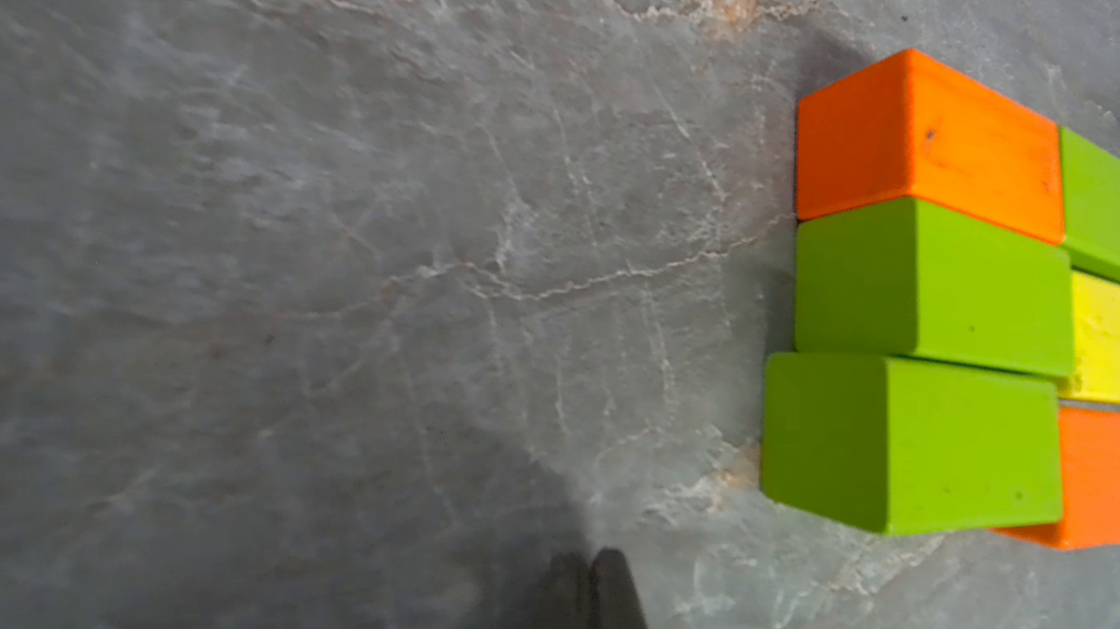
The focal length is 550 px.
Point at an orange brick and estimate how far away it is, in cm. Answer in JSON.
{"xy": [903, 129], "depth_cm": 11.1}
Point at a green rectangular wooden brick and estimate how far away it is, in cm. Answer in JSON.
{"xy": [1115, 211], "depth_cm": 14.6}
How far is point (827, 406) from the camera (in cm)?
10.8
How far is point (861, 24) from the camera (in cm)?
15.4
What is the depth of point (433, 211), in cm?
9.5
